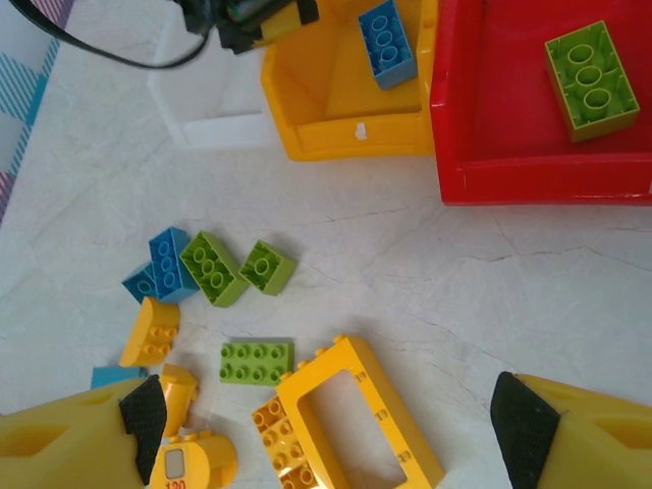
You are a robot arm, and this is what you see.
Would the centre of the photo get closer to the white bin located at [211, 102] if the white bin located at [211, 102] were nudged slightly leftward?
=> no
After exchanging the two side halves of this picture, would the right half contain the green brick located at [596, 99]?
=> no
